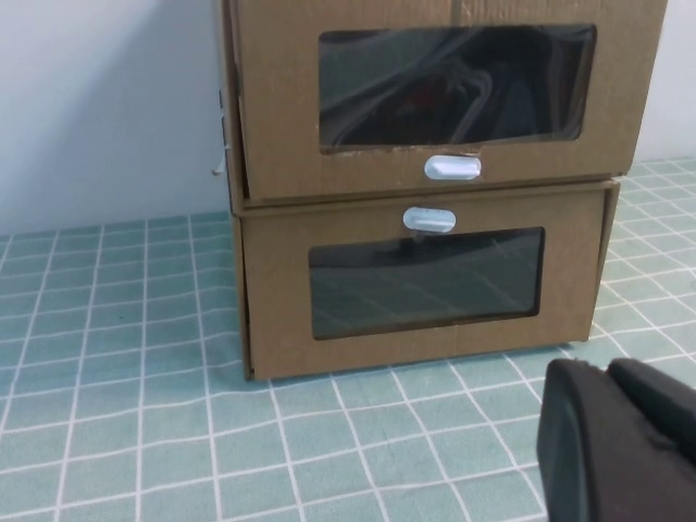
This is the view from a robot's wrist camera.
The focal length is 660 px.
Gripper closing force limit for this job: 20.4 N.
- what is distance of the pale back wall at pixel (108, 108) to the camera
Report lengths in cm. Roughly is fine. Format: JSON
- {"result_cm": 69}
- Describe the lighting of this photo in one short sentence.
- The scene is lit brightly enough to see clearly, with a soft shadow on the wall.
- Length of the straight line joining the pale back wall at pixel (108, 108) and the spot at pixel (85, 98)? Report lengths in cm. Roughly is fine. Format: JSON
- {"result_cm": 2}
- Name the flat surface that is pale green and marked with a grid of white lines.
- A tiled floor or gridded surface
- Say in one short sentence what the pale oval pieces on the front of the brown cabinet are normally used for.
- They are handles, used for pulling the doors or drawers open.
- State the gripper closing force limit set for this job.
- 20.4 N
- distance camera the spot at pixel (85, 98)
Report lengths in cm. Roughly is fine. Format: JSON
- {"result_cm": 68}
